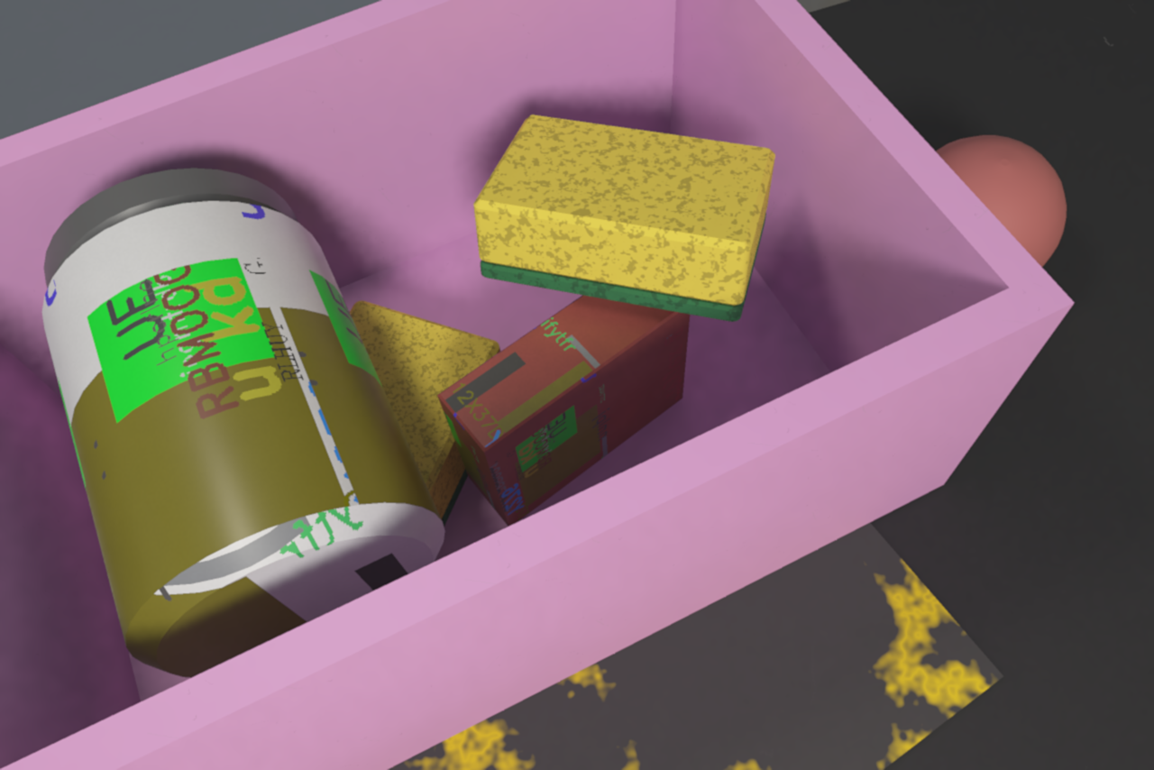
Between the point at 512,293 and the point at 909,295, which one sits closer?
the point at 909,295

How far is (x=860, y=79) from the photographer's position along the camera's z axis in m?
0.288

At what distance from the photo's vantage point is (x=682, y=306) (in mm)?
299

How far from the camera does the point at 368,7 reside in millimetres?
316

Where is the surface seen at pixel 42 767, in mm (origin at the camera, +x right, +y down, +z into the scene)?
(-115, 82, 205)

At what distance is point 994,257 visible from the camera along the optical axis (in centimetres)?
25.5

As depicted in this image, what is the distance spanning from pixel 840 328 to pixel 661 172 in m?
0.096

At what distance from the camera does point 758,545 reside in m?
0.300

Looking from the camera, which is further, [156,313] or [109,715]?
[109,715]

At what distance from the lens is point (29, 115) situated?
61.68 inches

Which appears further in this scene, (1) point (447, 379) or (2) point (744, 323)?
(2) point (744, 323)

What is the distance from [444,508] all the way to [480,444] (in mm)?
61

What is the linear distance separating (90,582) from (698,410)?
0.226m

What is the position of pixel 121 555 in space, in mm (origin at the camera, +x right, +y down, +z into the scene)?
(-115, 43, 241)

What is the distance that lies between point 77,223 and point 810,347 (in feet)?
0.858

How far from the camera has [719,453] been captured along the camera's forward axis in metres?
0.232

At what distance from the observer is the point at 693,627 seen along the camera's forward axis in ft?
1.087
